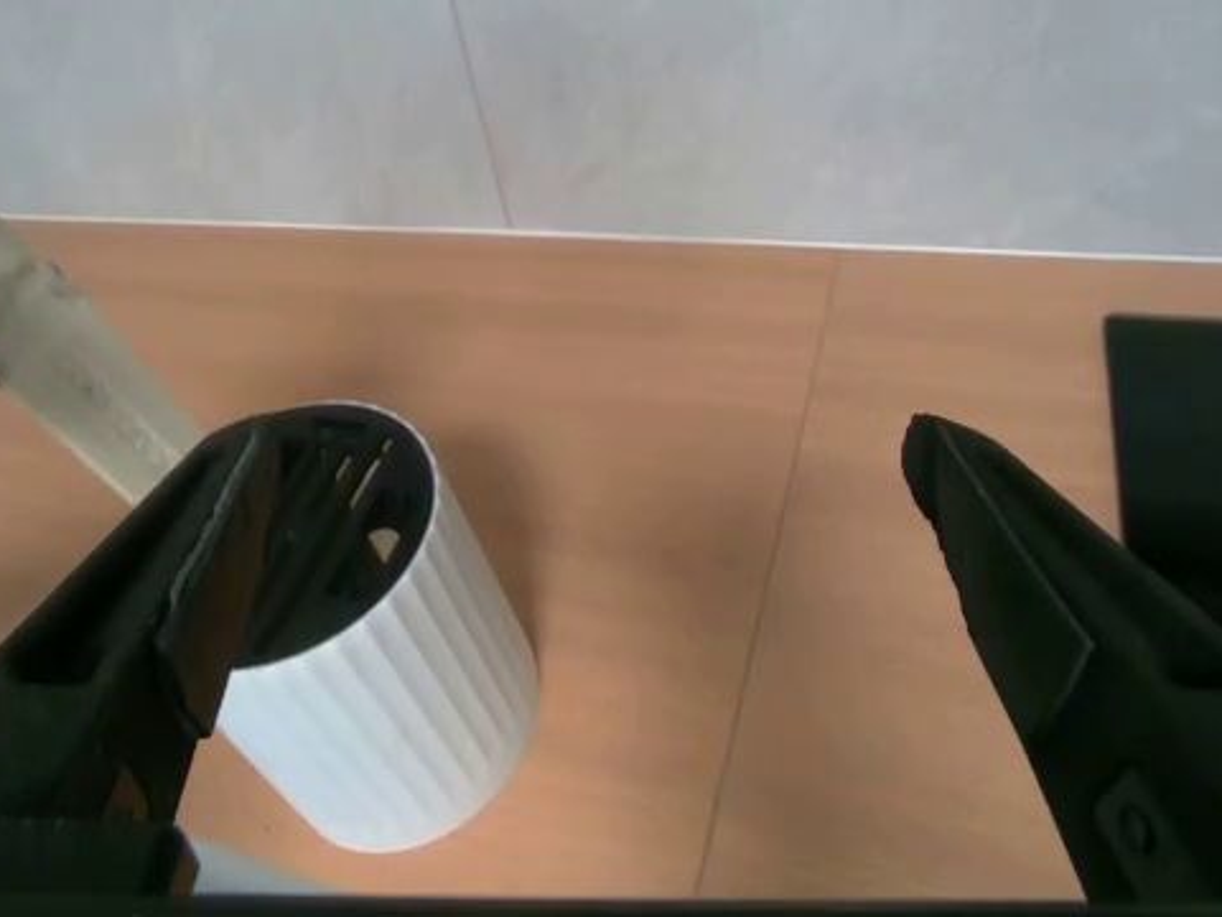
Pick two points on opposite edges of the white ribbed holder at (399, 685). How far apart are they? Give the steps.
Real span: about 16.1 cm
Endpoints: (304, 816), (487, 565)
Span in pixels = sqrt((487 - 304)^2 + (816 - 565)^2) = 311 px
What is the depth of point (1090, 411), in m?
0.57
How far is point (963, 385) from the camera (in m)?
0.61
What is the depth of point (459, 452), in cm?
66.4
